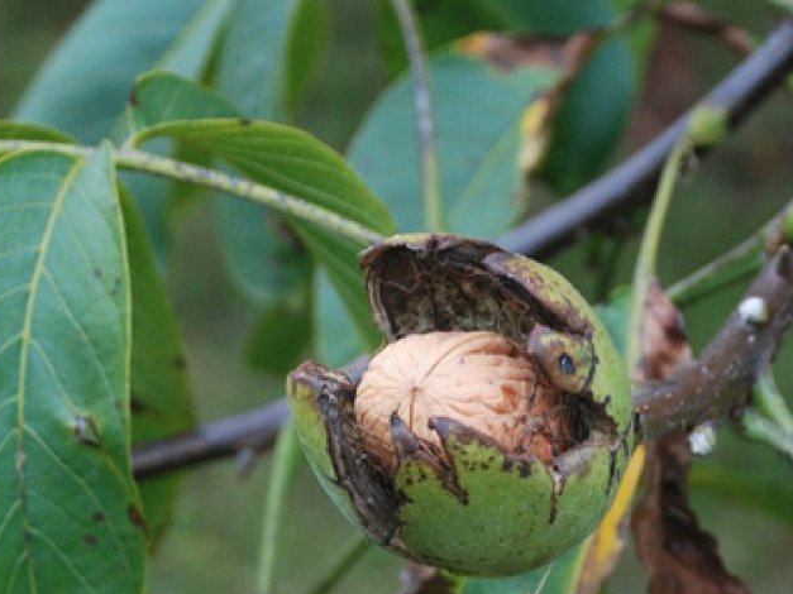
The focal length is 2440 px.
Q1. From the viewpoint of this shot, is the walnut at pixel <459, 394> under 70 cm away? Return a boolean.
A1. True

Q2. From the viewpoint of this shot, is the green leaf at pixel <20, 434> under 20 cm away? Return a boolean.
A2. False

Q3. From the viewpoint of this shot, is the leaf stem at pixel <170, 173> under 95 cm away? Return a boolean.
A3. True

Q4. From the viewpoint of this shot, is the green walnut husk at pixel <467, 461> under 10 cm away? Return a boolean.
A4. False

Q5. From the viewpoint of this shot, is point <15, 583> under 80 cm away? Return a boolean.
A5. True

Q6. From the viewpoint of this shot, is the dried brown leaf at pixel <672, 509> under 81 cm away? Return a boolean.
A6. True

